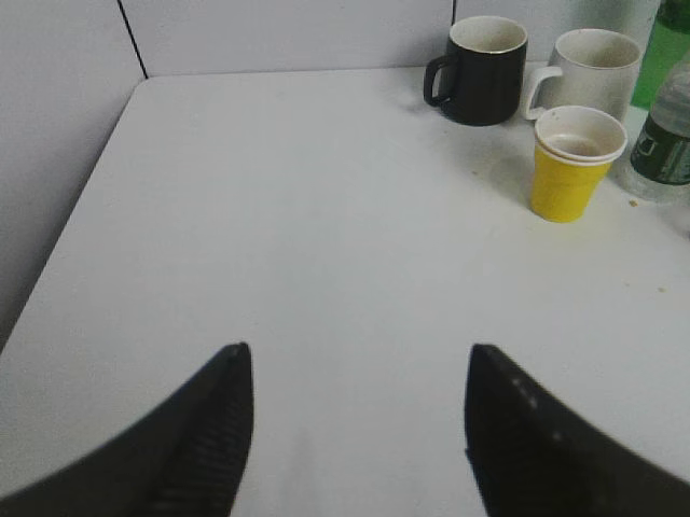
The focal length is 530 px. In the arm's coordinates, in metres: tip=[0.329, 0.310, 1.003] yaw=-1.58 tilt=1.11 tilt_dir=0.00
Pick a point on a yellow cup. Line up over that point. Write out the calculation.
Yellow cup: pixel (580, 139)
Where the gripper would land: below the picture
Error right in the picture: about 0.197 m
Error up in the picture: about 0.325 m
Picture right, in the arm's axes = (cos(yaw), sin(yaw)) = (cos(-1.58), sin(-1.58)) = (-0.009, -1.000)
Picture up, in the arm's axes = (-sin(yaw), cos(yaw)) = (1.000, -0.009)
Move = error right * picture right + error up * picture up = 0.197 * (-0.009, -1.000) + 0.325 * (1.000, -0.009) = (0.323, -0.200) m
Target = tip + move = (0.329, 0.310) + (0.323, -0.200) = (0.652, 0.110) m
Length of the move = sqrt(0.323^2 + (-0.200)^2) = 0.380 m
Lined up to begin with (within 0.02 m)? 0.380 >= 0.02, so no
